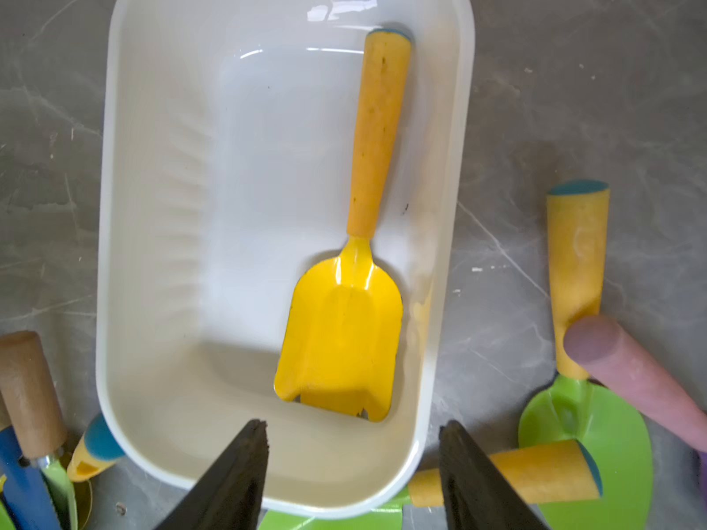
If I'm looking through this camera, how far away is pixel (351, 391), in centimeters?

Approximately 17.7 centimeters.

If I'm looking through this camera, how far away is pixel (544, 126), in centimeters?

Approximately 18.2 centimeters.

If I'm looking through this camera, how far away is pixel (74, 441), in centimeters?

Approximately 22.5 centimeters.

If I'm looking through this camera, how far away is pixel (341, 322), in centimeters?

Approximately 18.4 centimeters.

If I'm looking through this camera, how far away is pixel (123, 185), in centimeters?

Approximately 14.6 centimeters.

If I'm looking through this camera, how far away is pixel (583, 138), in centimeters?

Approximately 18.1 centimeters.

